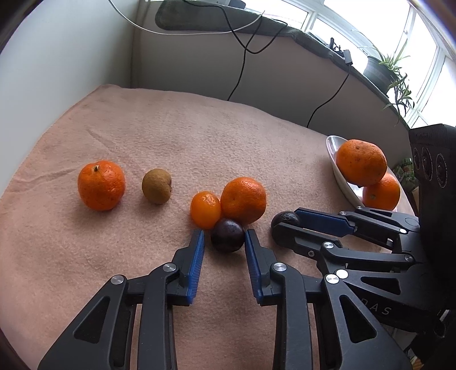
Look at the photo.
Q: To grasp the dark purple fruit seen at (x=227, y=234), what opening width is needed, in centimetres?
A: about 2.3 cm
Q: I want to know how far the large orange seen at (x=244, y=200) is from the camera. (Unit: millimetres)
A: about 124 mm
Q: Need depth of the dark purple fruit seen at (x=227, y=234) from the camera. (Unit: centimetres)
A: about 11.4 cm
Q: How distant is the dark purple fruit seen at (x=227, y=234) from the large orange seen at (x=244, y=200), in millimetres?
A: about 28 mm
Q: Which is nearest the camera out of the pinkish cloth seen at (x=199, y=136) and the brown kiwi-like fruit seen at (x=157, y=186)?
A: the brown kiwi-like fruit
